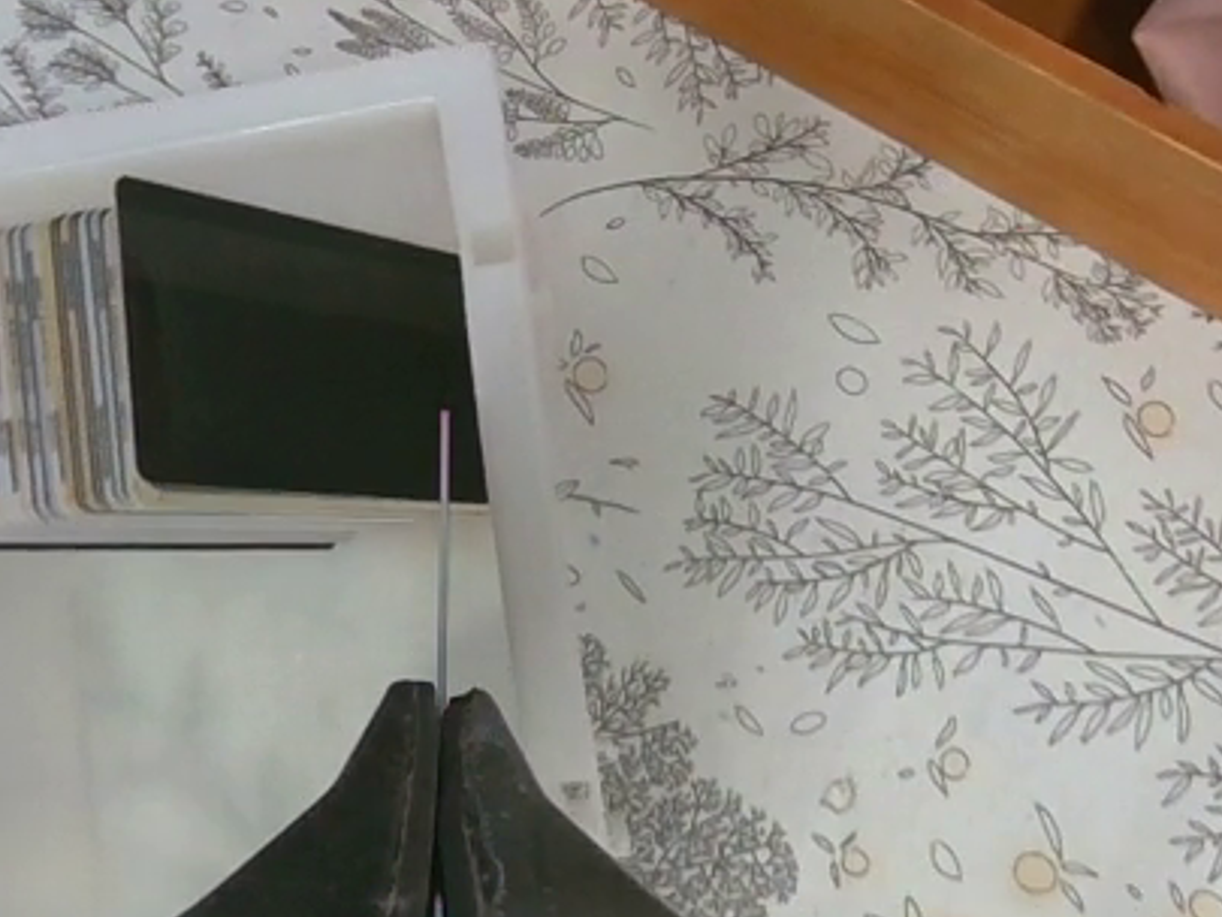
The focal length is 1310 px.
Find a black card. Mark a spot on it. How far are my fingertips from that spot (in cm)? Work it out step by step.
Where the fingertips would meet: pixel (442, 721), depth ≈ 14.9 cm
Black card: pixel (300, 351), depth ≈ 23.3 cm
Ahead = object depth − fingertip depth = 23.3 − 14.9 = 8.4 cm
Right of the fingertips ≈ -2.6 cm
Down from the fingertips ≈ -5.6 cm
Distance = √(ahead² + right² + down²) = √(8.4² + (-2.6)² + (-5.6)²) = 10.4 cm
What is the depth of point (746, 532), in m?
0.28
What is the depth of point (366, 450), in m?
0.24
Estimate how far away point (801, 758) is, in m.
0.27
